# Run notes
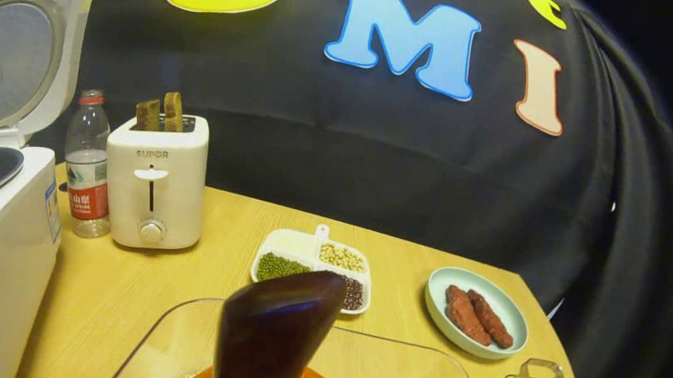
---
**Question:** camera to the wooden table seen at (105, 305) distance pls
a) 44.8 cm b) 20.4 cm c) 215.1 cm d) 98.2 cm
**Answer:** b

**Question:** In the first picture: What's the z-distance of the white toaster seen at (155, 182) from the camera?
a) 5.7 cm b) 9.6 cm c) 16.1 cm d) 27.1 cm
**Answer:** d

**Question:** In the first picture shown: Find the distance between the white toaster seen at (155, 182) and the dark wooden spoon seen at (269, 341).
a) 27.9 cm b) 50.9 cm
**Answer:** a

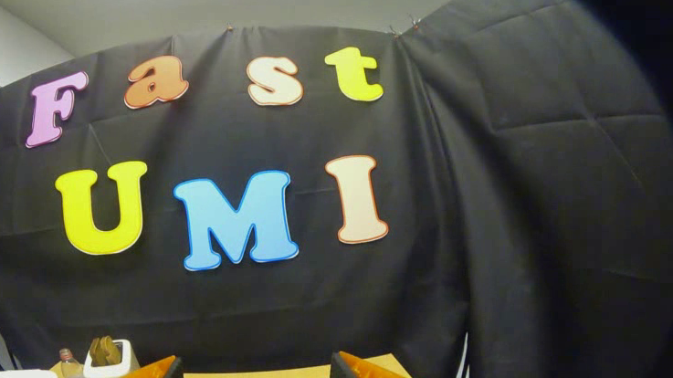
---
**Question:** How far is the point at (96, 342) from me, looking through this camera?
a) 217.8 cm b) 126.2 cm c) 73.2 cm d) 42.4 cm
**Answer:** d

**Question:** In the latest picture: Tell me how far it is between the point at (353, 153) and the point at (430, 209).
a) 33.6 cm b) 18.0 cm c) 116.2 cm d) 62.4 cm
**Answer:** a

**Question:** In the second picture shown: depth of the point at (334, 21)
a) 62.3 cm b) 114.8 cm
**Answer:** b

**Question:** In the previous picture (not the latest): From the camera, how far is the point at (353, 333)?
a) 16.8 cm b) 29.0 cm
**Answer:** b

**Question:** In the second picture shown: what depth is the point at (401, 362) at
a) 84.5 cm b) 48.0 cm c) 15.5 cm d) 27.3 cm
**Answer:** a

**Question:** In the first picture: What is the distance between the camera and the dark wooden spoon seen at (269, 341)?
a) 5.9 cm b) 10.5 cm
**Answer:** a

